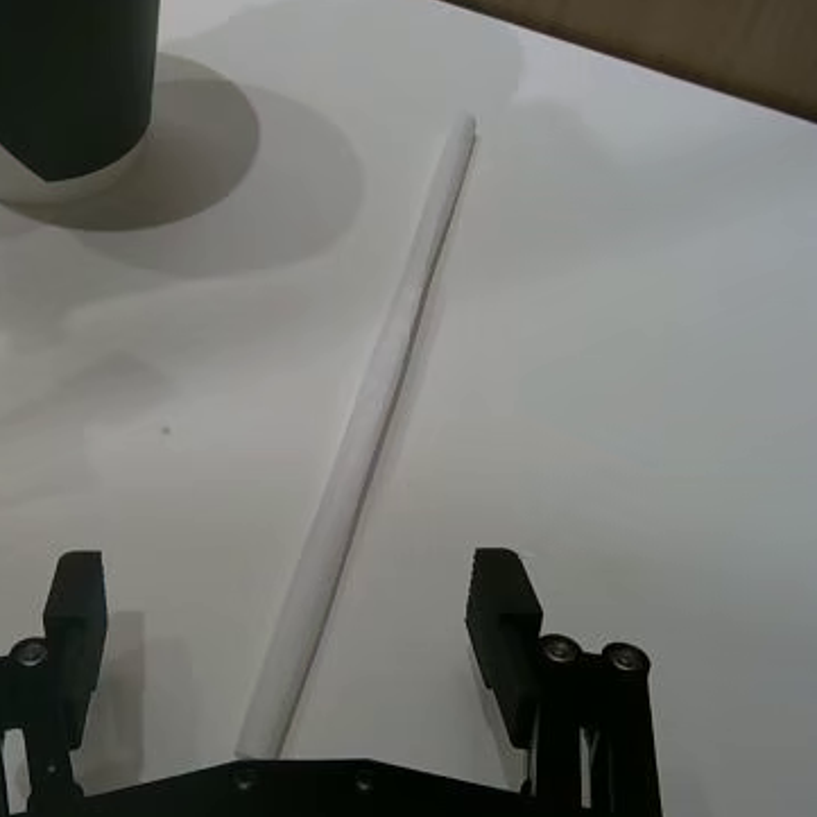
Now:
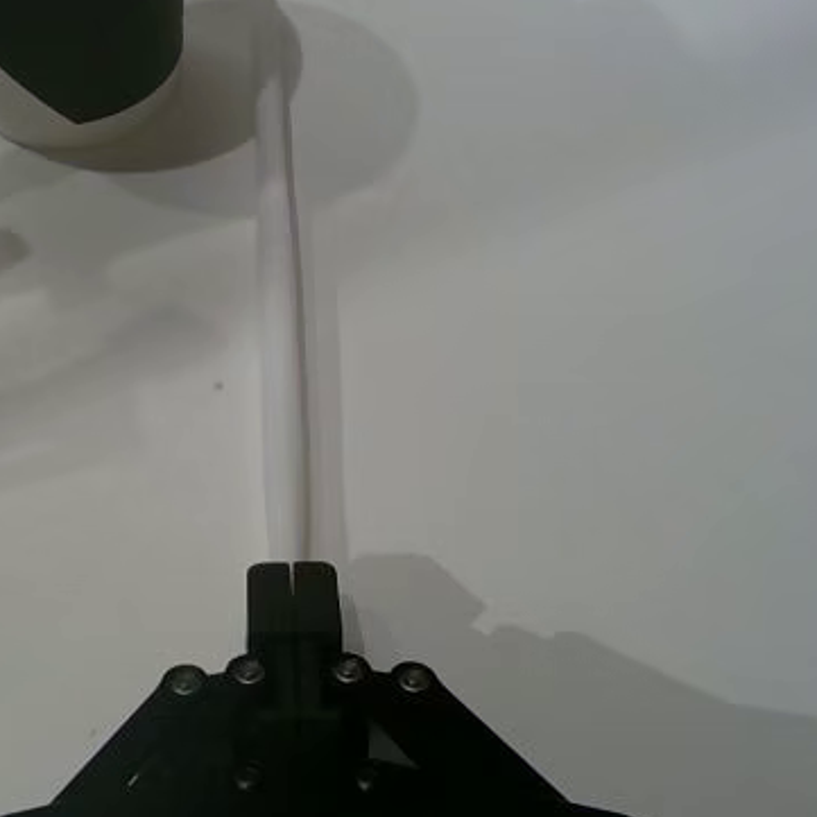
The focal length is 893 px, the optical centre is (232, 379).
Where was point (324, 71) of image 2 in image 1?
[280, 150]
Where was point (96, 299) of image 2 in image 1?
[55, 345]
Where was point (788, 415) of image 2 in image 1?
[686, 482]
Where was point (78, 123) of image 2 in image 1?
[48, 181]
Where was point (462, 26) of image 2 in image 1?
[408, 119]
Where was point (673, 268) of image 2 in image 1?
[588, 346]
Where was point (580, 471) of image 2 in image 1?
[499, 525]
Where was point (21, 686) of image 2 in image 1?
out of view
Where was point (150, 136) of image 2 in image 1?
[115, 199]
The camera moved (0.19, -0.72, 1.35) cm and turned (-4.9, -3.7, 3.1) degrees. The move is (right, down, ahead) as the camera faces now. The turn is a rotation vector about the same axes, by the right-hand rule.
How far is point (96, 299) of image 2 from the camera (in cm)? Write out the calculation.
In image 1: (55, 345)
Lens distortion: small
Corrected for the turn = (55, 345) rotated by (4.9, 3.7, -3.1) degrees = (110, 277)
Shift in y = 277 - 299 = -22 px
Pixels from centre = 277 - 379 = -102 px
Depth = (focal length * move down - pixels from centre * move ahead) / shift = (893 * (-0.72) - (-102) * 1.35) / (-22) = (-642.96 - (-137.7)) / (-22) = -505.26 / (-22) = 23.0 cm
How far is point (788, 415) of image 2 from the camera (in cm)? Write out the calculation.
In image 1: (686, 482)
Lens distortion: small
Corrected for the turn = (686, 482) rotated by (4.9, 3.7, -3.1) degrees = (762, 381)
Shift in y = 381 - 415 = -34 px
Pixels from centre = 381 - 379 = 2 px
Depth = (focal length * move down - pixels from centre * move ahead) / shift = (893 * (-0.72) - 2 * 1.35) / (-34) = (-642.96 - 2.7) / (-34) = -645.66 / (-34) = 19.0 cm
